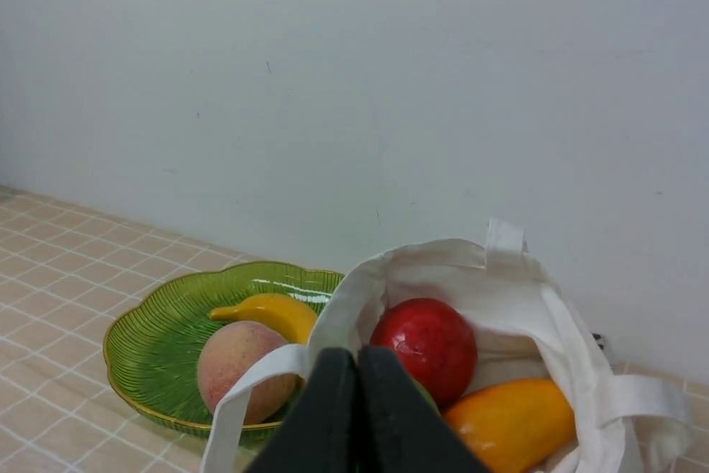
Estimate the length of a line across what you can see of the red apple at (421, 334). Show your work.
Physical size ~ 7.7 cm
Endpoints: (392, 308), (470, 379)
Size in pixels = sqrt((470 - 392)**2 + (379 - 308)**2) = 105 px
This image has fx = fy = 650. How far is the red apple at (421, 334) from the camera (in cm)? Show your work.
Distance from the camera = focal length * physical size / size in pixels = 650 * 7.7 / 105 = 47.7 cm
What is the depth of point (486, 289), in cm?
49.3
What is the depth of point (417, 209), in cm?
66.0
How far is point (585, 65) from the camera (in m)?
0.527
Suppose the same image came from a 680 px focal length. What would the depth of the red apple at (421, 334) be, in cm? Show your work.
Distance from the camera = focal length * physical size / size in pixels = 680 * 7.7 / 105 = 49.9 cm
